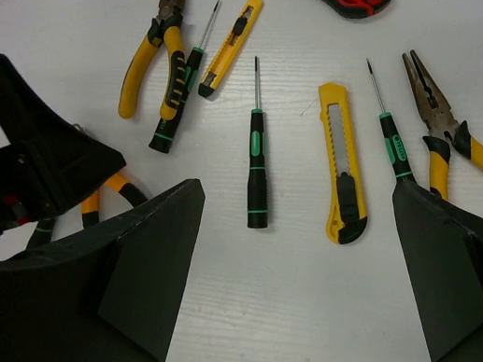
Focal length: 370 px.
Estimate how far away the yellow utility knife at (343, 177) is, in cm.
28.8
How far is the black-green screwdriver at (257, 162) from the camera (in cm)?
31.1
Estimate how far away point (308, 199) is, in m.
0.30
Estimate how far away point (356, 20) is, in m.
0.31
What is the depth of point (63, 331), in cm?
6.5
